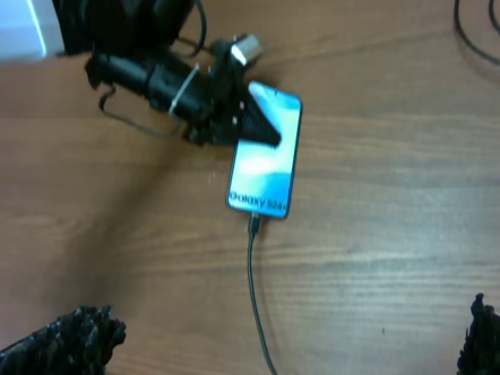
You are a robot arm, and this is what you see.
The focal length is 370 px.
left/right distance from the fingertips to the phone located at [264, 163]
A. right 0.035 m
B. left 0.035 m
B
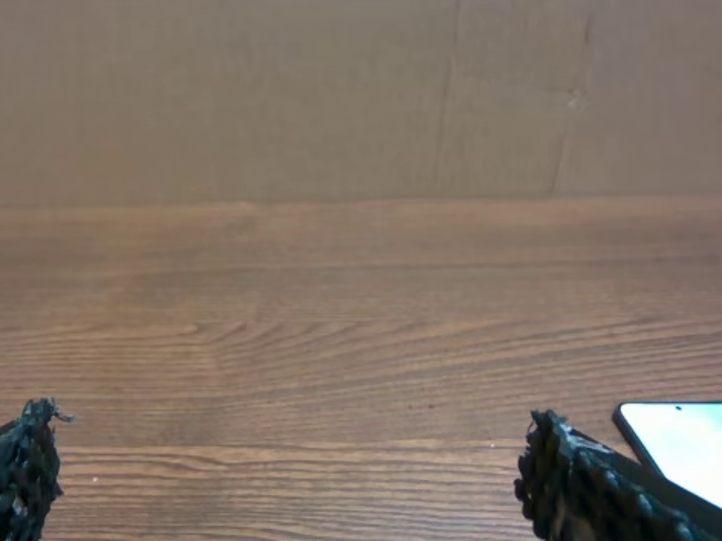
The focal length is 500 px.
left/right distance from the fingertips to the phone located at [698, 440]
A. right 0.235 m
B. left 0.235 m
A
